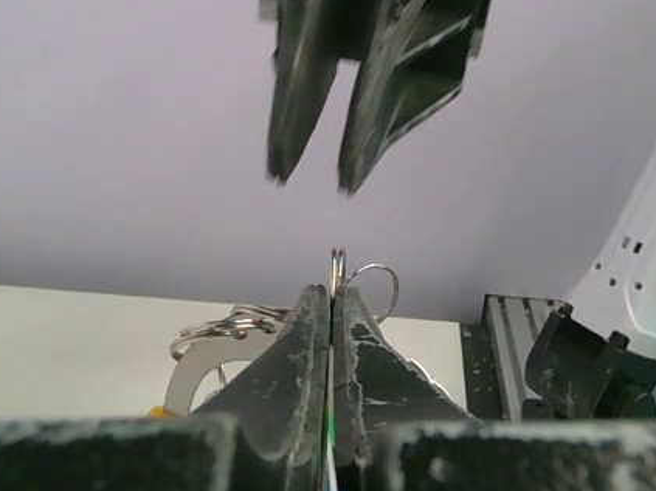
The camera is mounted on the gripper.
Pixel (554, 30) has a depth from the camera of 69.9 cm.
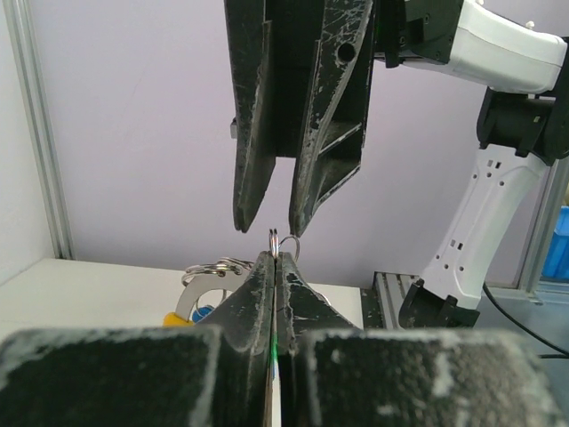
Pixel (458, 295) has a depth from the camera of 44.5 cm.
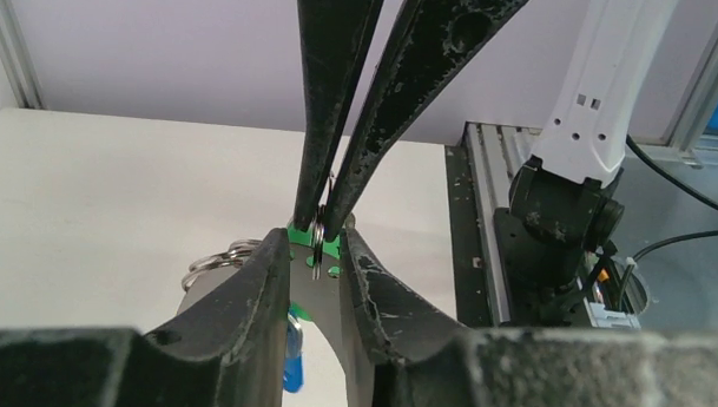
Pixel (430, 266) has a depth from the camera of 55.2 cm.
